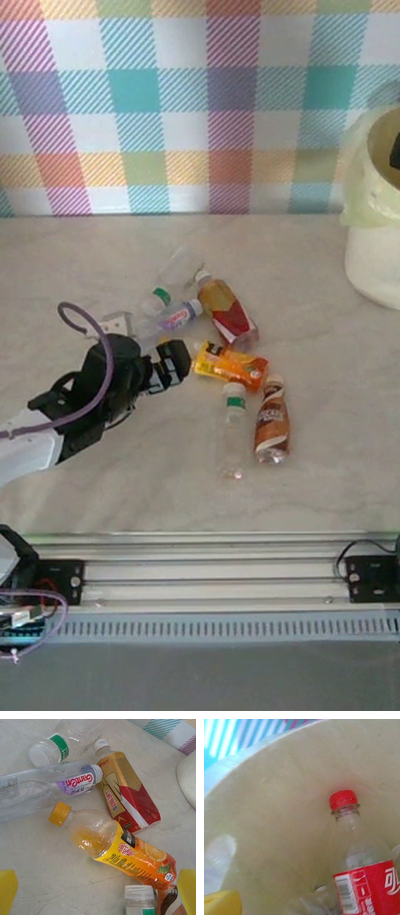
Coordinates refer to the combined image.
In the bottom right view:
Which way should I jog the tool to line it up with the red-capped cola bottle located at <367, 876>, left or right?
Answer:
right
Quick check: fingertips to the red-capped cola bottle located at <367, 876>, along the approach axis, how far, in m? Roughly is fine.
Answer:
0.07
